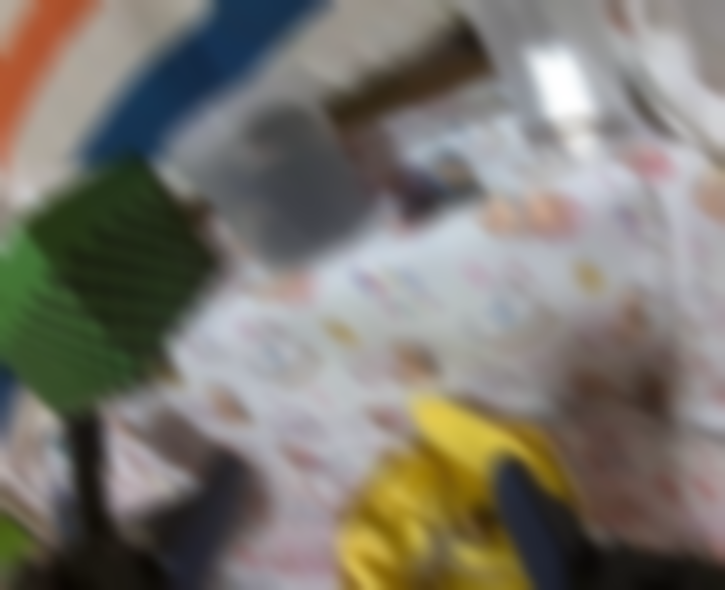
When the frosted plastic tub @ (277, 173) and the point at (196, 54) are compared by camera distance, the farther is the point at (196, 54).
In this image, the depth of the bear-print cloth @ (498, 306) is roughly 178 mm.
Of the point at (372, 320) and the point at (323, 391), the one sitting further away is the point at (323, 391).
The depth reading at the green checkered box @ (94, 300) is 195 mm.
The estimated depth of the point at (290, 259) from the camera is 212 mm.
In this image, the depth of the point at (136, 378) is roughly 217 mm.
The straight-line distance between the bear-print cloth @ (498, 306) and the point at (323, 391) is 120 mm.
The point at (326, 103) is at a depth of 229 mm.
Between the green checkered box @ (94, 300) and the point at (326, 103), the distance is 188 mm.
